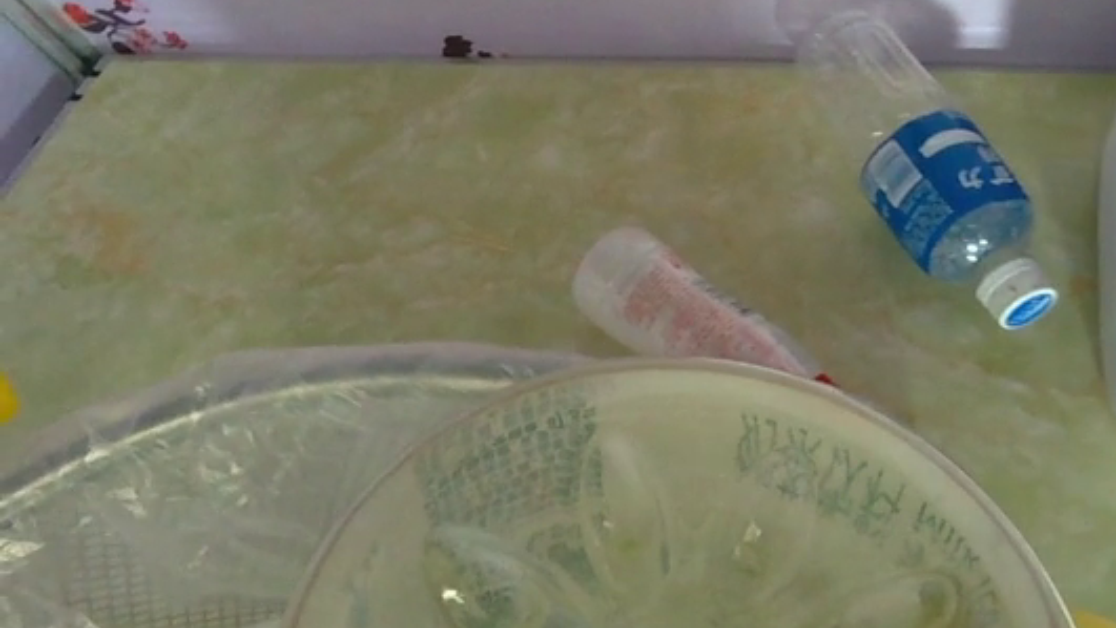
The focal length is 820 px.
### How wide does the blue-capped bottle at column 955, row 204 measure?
Approximately 6.3 cm

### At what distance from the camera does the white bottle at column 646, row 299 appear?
Approximately 40.4 cm

